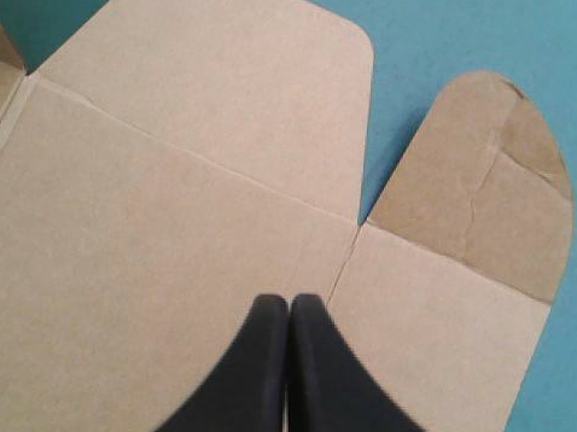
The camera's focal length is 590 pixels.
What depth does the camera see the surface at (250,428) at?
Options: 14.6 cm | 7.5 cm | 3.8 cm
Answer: 7.5 cm
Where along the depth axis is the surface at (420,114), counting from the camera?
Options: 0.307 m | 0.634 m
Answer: 0.307 m
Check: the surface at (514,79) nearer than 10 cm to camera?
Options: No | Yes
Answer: No
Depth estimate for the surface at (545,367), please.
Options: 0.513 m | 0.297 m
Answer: 0.297 m
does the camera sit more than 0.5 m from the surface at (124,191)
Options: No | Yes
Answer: No
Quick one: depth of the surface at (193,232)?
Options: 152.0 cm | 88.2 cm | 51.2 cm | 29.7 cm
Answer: 29.7 cm
